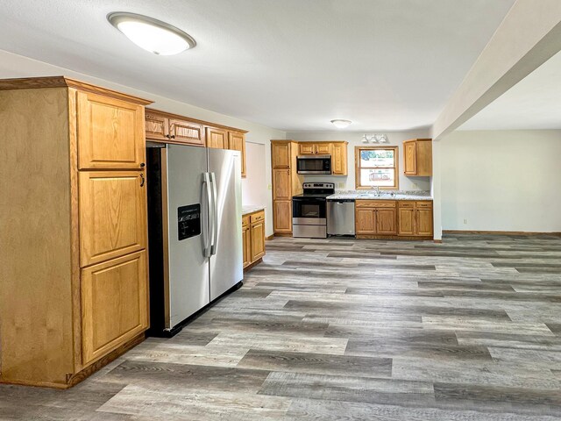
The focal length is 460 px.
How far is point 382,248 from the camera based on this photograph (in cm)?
836

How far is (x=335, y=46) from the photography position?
3.29 m

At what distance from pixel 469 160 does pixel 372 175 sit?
210cm

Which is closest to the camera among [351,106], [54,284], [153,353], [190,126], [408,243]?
[54,284]

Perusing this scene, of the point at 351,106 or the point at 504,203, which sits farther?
the point at 504,203

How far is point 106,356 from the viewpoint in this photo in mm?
3293

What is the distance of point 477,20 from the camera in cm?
275

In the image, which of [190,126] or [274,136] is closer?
[190,126]

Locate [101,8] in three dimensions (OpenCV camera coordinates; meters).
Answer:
(-0.96, -1.09, 2.46)

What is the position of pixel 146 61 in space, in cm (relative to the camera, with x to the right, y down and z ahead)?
(-106, -118, 363)

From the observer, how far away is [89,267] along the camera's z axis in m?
3.02

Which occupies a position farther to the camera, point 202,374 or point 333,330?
point 333,330

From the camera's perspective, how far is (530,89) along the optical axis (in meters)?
5.19

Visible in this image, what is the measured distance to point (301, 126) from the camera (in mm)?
9164

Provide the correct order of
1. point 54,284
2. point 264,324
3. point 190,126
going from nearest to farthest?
point 54,284
point 264,324
point 190,126

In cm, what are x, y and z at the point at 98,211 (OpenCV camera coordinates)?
(-123, 1, 310)

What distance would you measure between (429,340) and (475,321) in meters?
0.73

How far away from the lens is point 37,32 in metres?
2.87

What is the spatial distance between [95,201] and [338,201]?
22.9 ft

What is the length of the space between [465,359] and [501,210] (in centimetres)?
751

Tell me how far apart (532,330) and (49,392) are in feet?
12.3

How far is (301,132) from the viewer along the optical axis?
10406mm

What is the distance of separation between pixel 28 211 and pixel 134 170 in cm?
83
